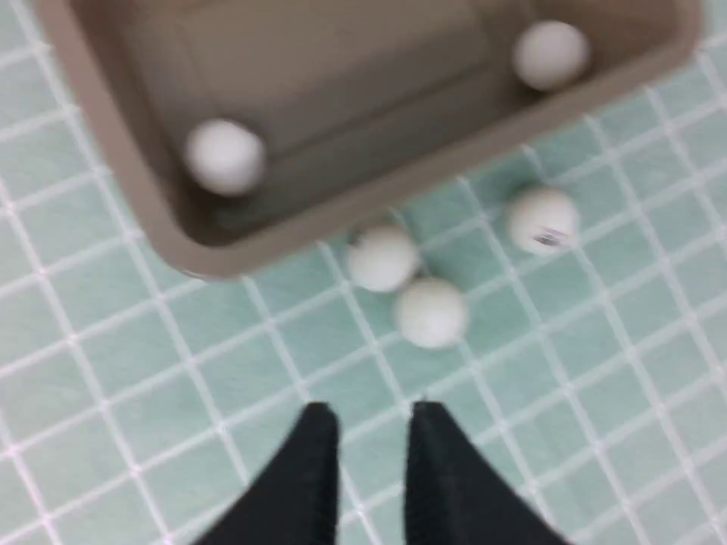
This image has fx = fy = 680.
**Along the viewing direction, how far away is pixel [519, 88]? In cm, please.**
About 41.2 cm

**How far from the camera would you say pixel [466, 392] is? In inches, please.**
About 15.1 in

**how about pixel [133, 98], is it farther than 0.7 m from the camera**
No

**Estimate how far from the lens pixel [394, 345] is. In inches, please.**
About 15.0 in

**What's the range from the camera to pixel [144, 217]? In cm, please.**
About 27.1 cm

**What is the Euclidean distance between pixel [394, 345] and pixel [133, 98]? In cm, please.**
About 18.5 cm

